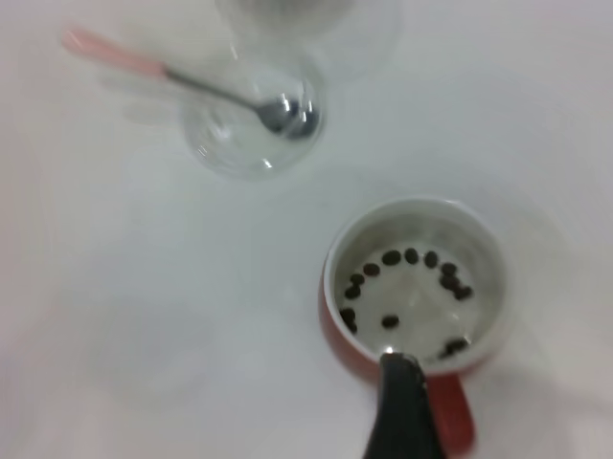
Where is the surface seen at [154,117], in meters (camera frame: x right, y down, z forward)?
(-0.093, -0.075, 0.371)

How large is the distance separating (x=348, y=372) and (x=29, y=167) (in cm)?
23.4

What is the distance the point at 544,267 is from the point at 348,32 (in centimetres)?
18.7

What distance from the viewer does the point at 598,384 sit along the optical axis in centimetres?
30.3

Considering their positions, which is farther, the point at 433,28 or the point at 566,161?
the point at 433,28

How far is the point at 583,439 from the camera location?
11.74 inches

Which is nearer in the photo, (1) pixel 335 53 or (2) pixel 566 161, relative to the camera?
(2) pixel 566 161

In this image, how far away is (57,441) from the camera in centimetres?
32.2

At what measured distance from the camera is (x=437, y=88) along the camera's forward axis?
355mm

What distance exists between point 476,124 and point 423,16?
0.081 m

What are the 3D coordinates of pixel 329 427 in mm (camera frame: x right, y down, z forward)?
(15, 103, 311)

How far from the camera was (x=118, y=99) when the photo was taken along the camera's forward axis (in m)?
0.376

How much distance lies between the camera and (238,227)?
0.345 meters

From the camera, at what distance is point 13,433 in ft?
1.069

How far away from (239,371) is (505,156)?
0.194 metres

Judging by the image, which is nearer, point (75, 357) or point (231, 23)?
point (75, 357)

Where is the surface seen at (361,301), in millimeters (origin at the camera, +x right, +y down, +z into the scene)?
(31, 35, 303)

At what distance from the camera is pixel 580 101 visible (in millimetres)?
338

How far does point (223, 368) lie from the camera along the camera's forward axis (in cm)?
32.4

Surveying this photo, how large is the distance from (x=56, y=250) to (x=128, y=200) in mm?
52

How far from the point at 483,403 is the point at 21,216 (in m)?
0.289
